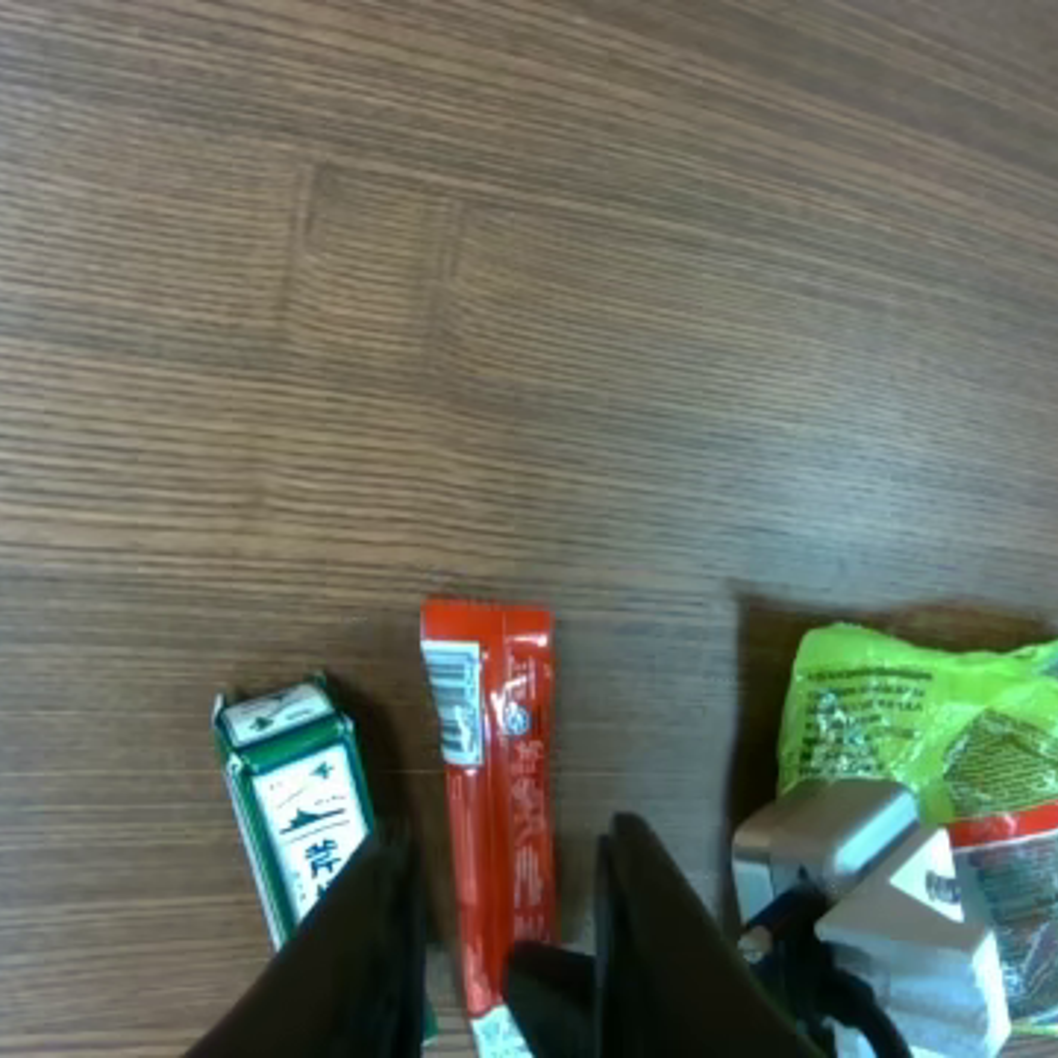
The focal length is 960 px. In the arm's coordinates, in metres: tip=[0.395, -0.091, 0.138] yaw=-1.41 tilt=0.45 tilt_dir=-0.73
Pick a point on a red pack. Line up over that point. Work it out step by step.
Red pack: at (486, 642)
Spot straight below the gripper: (297, 561)
Error right in the image ≈ 0.043 m
Error up in the image ≈ -0.018 m
Image right, in the arm's axes = (cos(yaw), sin(yaw)) = (cos(-1.41), sin(-1.41)) = (0.160, -0.987)
Image up, in the arm's axes = (-sin(yaw), cos(yaw)) = (0.987, 0.160)
Move = error right × image right + error up × image up = 0.043 × (0.160, -0.987) + (-0.018) × (0.987, 0.160) = (-0.011, -0.045) m
Goal = tip + move = (0.395, -0.091) + (-0.011, -0.045) = (0.384, -0.136) m
Distance to move = √((-0.011)² + (-0.045)²) = 0.046 m
Lined up already (within 0.02 m)? 0.046 ≥ 0.02, so no
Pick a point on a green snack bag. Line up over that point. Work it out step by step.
Green snack bag: at (968, 724)
Spot straight below the gripper: (297, 561)
Error right in the image ≈ 0.210 m
Error up in the image ≈ -0.066 m
Image right, in the arm's axes = (cos(yaw), sin(yaw)) = (cos(-1.41), sin(-1.41)) = (0.160, -0.987)
Image up, in the arm's axes = (-sin(yaw), cos(yaw)) = (0.987, 0.160)
Move = error right × image right + error up × image up = 0.210 × (0.160, -0.987) + (-0.066) × (0.987, 0.160) = (-0.032, -0.218) m
Goal = tip + move = (0.395, -0.091) + (-0.032, -0.218) = (0.363, -0.309) m
Distance to move = √((-0.032)² + (-0.218)²) = 0.220 m
Lined up already (within 0.02 m)? 0.220 ≥ 0.02, so no
